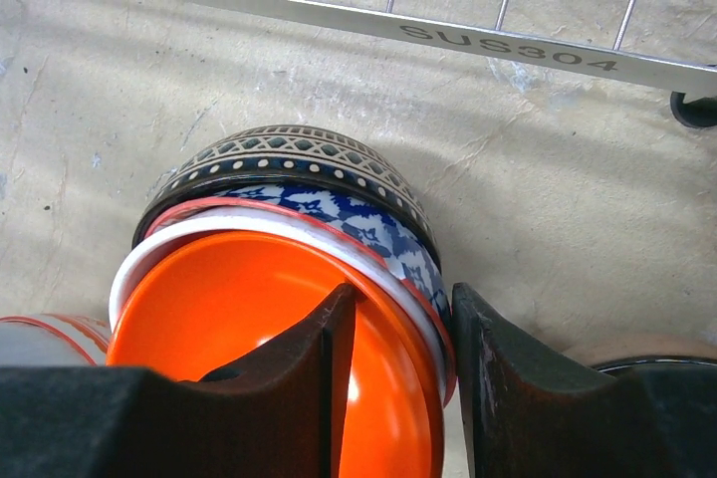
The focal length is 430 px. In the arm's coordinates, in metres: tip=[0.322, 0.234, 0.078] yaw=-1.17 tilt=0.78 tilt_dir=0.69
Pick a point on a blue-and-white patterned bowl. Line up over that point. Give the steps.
Blue-and-white patterned bowl: at (376, 224)
Where the gripper would land: (403, 290)
Offset right in the picture: about -0.003 m
Offset up in the picture: about 0.024 m
Picture right, in the arm's axes = (cos(yaw), sin(yaw)) = (cos(-1.17), sin(-1.17)) = (0.390, -0.921)
Picture up, in the arm's axes = (-sin(yaw), cos(yaw)) = (0.921, 0.390)
Move = offset right * picture right + offset up * picture up = -0.003 * (0.390, -0.921) + 0.024 * (0.921, 0.390) = (0.021, 0.012) m
New position = tip + move = (0.322, 0.234) + (0.021, 0.012) = (0.343, 0.246) m
Length of the move = sqrt(0.021^2 + 0.012^2) = 0.024 m
Lined up before moving (within 0.02 m)? 0.024 >= 0.02, so no
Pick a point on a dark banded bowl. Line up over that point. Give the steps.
Dark banded bowl: at (287, 149)
Where the gripper would land: (403, 290)
Offset right in the picture: about -0.032 m
Offset up in the picture: about 0.046 m
Picture right, in the arm's axes = (cos(yaw), sin(yaw)) = (cos(-1.17), sin(-1.17)) = (0.390, -0.921)
Picture up, in the arm's axes = (-sin(yaw), cos(yaw)) = (0.921, 0.390)
Move = offset right * picture right + offset up * picture up = -0.032 * (0.390, -0.921) + 0.046 * (0.921, 0.390) = (0.030, 0.047) m
New position = tip + move = (0.322, 0.234) + (0.030, 0.047) = (0.352, 0.281) m
Length of the move = sqrt(0.030^2 + 0.047^2) = 0.056 m
Lined up before moving (within 0.02 m)? 0.056 >= 0.02, so no
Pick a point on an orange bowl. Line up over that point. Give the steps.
Orange bowl: at (227, 339)
Where the gripper would land: (403, 290)
Offset right in the picture: about -0.062 m
Offset up in the picture: about -0.020 m
Picture right, in the arm's axes = (cos(yaw), sin(yaw)) = (cos(-1.17), sin(-1.17)) = (0.390, -0.921)
Picture up, in the arm's axes = (-sin(yaw), cos(yaw)) = (0.921, 0.390)
Move = offset right * picture right + offset up * picture up = -0.062 * (0.390, -0.921) + (-0.020) * (0.921, 0.390) = (-0.043, 0.049) m
New position = tip + move = (0.322, 0.234) + (-0.043, 0.049) = (0.279, 0.283) m
Length of the move = sqrt((-0.043)^2 + 0.049^2) = 0.065 m
Lined up before moving (within 0.02 m)? 0.065 >= 0.02, so no
